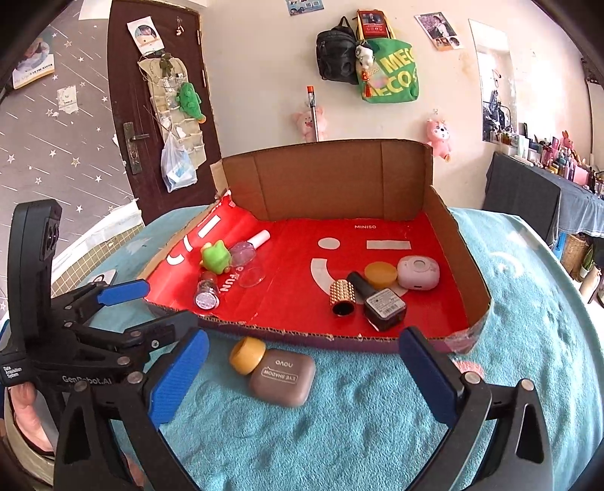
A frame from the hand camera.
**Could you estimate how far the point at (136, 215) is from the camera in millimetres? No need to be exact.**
778mm

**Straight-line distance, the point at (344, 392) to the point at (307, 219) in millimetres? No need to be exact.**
305mm

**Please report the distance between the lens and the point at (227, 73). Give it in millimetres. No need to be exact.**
1059mm

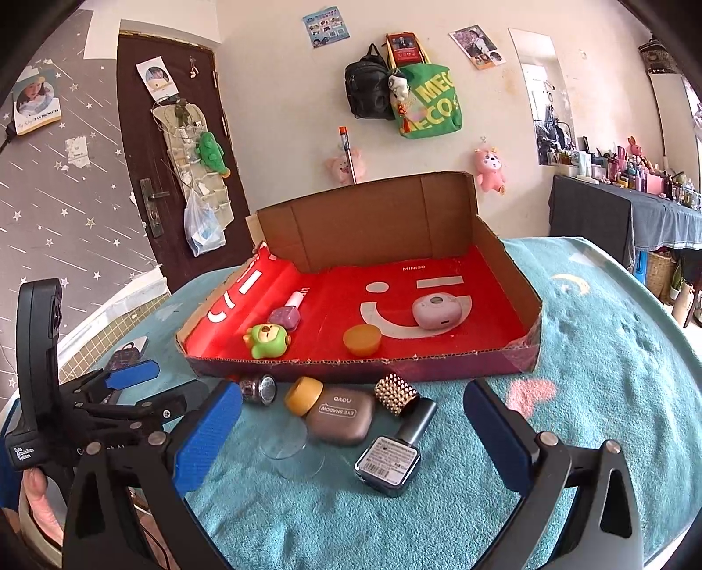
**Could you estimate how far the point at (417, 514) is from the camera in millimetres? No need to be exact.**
123mm

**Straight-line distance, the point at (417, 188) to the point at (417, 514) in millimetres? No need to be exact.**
387mm

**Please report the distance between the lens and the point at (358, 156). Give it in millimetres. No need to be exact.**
1235mm

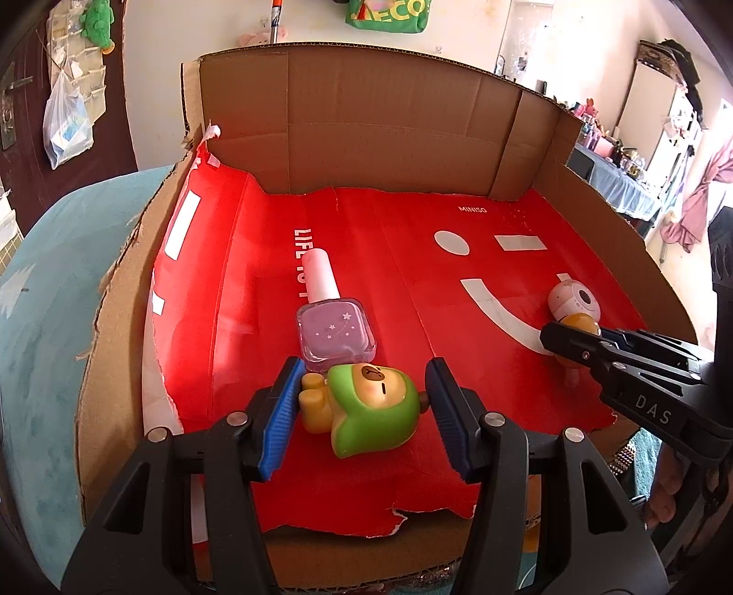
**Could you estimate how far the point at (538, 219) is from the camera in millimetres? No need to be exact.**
270mm

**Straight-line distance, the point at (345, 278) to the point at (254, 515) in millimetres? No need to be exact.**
146mm

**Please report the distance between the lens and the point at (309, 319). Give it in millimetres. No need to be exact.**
132mm

